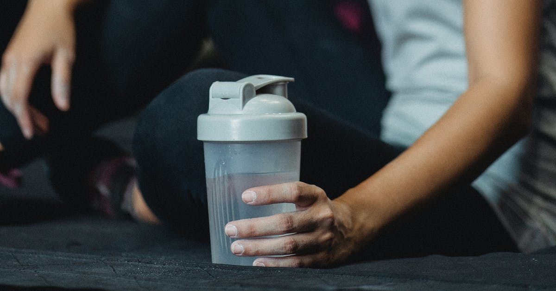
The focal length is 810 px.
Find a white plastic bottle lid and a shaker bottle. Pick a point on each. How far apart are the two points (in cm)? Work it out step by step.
White plastic bottle lid: at (251, 111), depth ≈ 71.9 cm
Shaker bottle: at (247, 151), depth ≈ 73.2 cm
Gap in the image plane ≈ 3.6 cm
Depth gap = 73.2 - 71.9 = 1.3 cm
Total distance = √(gap in the image plane² + depth gap²) = √(3.6² + 1.3²) = 3.8 cm
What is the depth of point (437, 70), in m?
1.050
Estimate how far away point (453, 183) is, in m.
0.838
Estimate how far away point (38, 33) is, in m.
1.066
